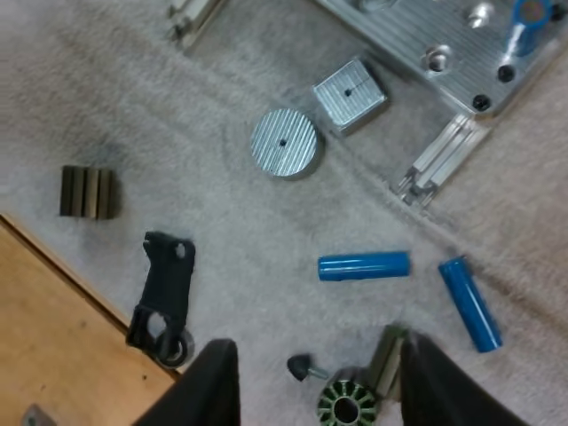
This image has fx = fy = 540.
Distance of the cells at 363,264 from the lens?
About 38.8 cm
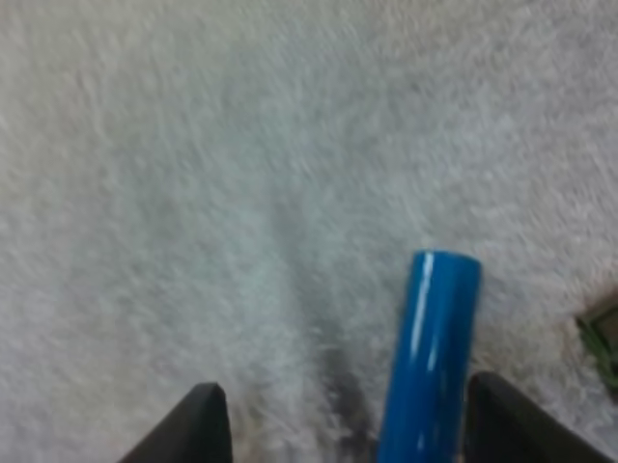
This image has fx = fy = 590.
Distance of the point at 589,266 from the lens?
About 15.1 cm
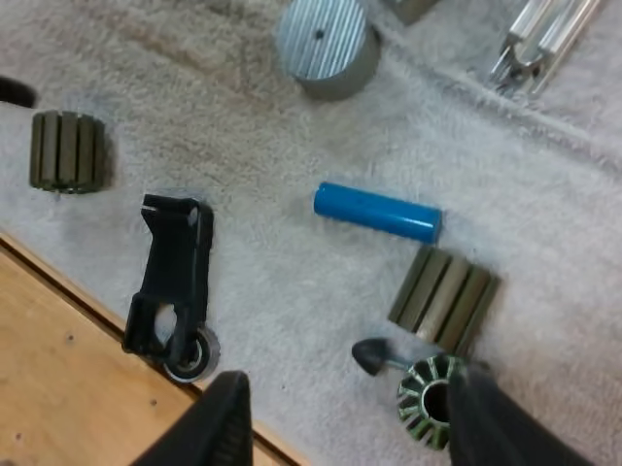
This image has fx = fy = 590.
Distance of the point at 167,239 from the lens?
About 33.5 cm
